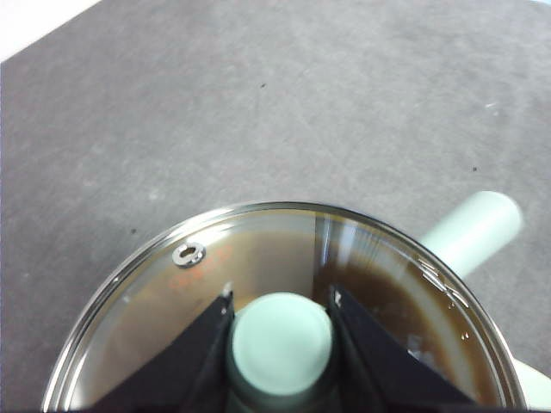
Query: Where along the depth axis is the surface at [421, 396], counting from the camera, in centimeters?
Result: approx. 7 cm
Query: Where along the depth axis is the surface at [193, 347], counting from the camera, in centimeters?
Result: approx. 9 cm
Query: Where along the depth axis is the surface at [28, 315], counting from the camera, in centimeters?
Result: approx. 29 cm
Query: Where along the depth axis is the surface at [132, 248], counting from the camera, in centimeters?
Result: approx. 33 cm
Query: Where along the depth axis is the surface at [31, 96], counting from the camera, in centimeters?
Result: approx. 43 cm
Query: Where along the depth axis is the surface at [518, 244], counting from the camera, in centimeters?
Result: approx. 34 cm
